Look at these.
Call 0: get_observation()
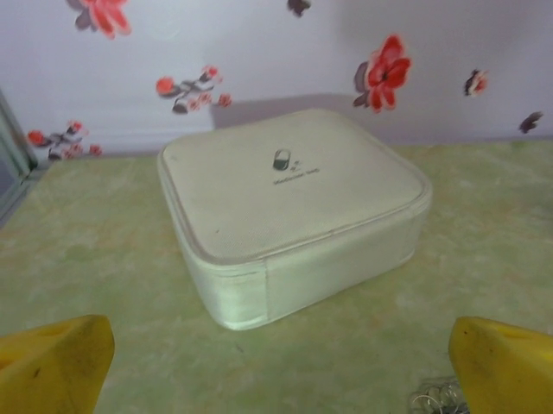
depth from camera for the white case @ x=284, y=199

around 33.0 cm

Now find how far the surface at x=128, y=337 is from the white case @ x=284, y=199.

around 19.8 cm

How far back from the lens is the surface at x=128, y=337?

around 31.9 cm

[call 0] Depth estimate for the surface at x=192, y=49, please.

around 49.5 cm

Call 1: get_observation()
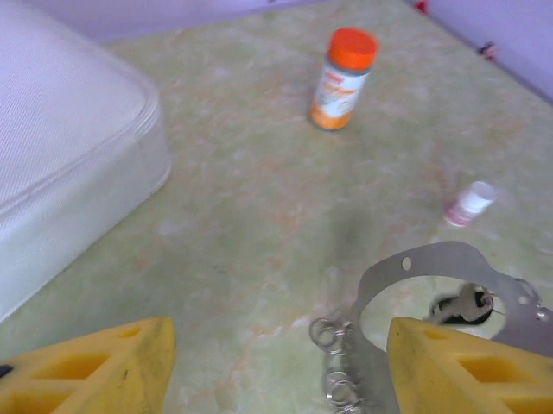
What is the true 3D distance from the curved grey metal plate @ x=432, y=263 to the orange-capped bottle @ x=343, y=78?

around 26.6 cm

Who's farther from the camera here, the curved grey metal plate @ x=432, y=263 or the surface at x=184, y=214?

the surface at x=184, y=214

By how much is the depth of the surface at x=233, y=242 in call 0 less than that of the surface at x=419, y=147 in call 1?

15.9 cm

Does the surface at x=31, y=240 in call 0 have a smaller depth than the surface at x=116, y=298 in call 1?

no

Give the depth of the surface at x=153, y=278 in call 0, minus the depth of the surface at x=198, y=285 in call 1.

7.5 cm

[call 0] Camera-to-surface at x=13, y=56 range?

around 48.7 cm

